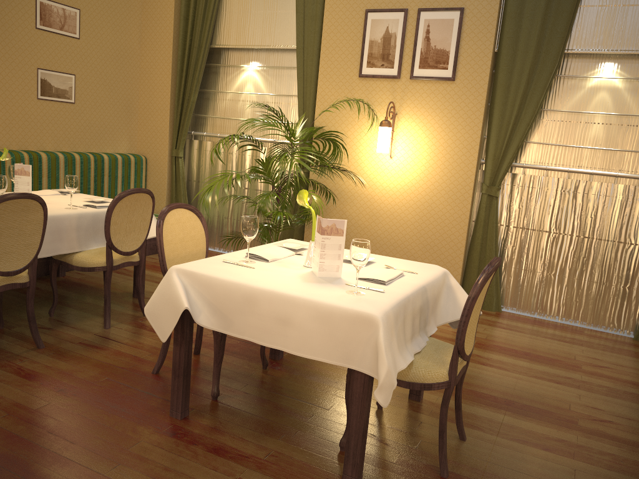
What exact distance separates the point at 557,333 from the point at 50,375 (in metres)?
3.75

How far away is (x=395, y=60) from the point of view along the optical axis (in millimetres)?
5118

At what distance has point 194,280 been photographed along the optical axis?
2.46 m

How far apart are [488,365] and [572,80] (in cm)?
263

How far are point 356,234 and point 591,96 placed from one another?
2407mm

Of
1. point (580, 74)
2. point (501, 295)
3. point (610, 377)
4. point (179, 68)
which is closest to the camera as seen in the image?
point (610, 377)

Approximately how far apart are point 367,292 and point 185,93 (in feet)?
15.4

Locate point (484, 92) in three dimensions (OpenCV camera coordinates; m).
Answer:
(1.44, -1.28, 4.82)

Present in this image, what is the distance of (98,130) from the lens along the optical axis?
609 cm

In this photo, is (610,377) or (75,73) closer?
(610,377)

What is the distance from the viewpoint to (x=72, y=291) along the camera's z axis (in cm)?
446

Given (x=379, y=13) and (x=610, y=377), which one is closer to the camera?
(x=610, y=377)

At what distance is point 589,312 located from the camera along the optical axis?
4.80 metres

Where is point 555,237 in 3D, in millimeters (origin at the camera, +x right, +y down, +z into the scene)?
(2070, -19, 4863)

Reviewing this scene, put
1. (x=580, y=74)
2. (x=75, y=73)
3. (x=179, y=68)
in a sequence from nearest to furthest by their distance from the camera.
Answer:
(x=580, y=74) < (x=75, y=73) < (x=179, y=68)

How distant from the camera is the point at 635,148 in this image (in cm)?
456

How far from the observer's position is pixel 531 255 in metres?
4.96

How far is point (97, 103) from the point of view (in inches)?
237

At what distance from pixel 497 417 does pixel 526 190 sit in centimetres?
256

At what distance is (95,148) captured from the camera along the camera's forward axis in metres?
6.09

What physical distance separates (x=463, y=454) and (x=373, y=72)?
3704 mm

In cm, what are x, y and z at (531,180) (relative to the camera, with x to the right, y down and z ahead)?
(189, -52, 491)
